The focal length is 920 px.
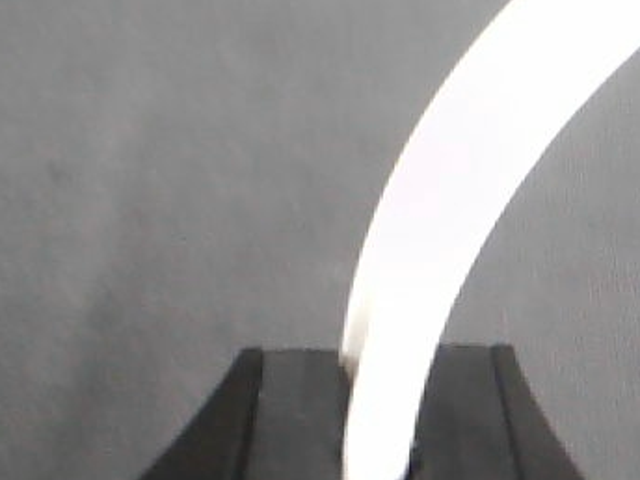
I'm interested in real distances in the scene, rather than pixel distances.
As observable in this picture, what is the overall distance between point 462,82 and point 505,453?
3.6cm

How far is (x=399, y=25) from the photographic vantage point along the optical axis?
1.453 feet

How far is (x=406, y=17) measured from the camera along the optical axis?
0.446m

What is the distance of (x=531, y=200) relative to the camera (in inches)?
15.59

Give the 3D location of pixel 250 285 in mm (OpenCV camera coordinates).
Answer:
(-27, 18, 367)

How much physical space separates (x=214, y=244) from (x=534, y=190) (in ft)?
0.461

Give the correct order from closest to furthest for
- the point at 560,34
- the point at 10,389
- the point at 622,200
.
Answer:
the point at 560,34
the point at 10,389
the point at 622,200

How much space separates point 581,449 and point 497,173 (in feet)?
0.914

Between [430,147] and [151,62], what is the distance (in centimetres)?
34.8

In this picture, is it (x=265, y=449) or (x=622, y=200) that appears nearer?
(x=265, y=449)

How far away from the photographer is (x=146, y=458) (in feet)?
1.088

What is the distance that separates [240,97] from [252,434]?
0.331 metres

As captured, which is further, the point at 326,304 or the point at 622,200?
the point at 622,200

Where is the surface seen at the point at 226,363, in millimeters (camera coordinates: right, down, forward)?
(-35, 46, 351)

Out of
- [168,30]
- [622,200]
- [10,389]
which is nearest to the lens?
[10,389]

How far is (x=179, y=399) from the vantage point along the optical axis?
343 millimetres

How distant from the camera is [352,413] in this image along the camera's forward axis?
0.312 feet

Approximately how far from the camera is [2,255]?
36.8 centimetres

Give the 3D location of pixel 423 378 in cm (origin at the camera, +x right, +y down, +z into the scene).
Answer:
(1.0, 1.4, 9.4)

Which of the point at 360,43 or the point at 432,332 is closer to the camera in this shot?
the point at 432,332

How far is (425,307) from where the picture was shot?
3.64 inches

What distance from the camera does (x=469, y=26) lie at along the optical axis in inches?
17.54

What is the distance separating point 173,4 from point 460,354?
36.7 centimetres
